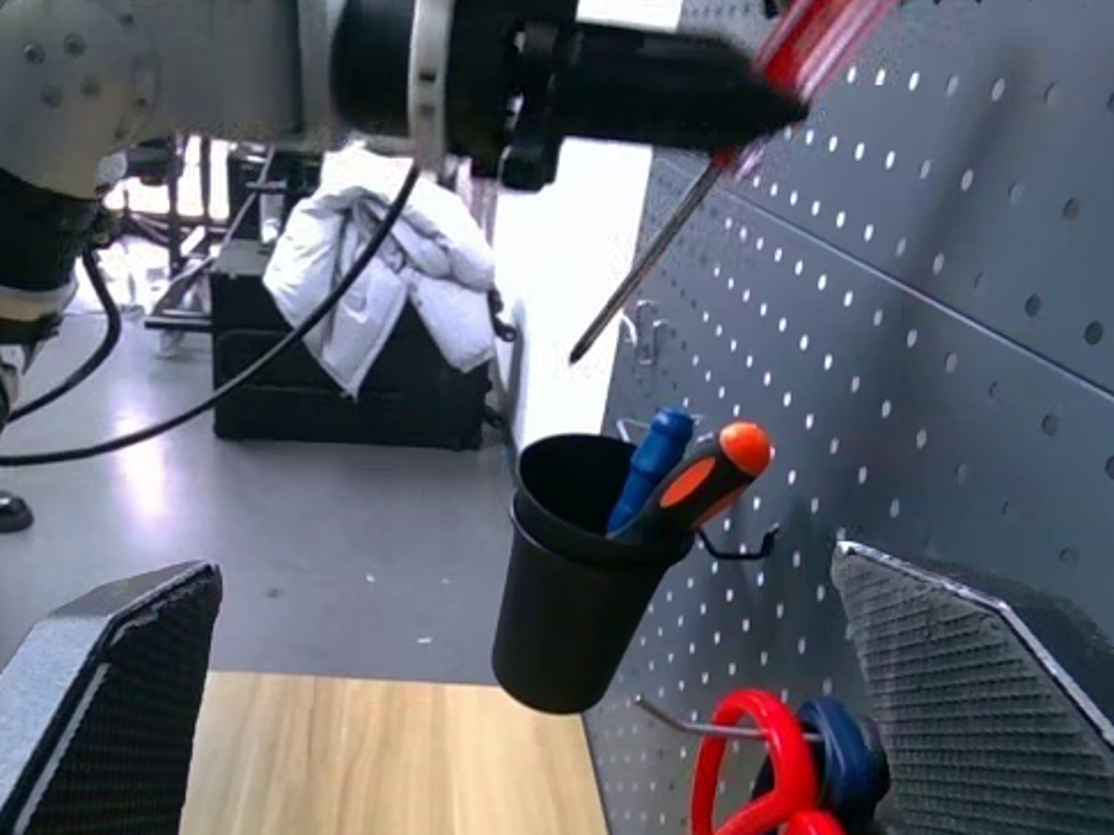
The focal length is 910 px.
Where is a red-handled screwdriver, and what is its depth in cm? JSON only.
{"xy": [707, 480], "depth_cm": 34.5}
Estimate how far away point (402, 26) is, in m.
0.263
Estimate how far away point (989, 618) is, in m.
0.077
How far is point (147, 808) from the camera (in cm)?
8.0
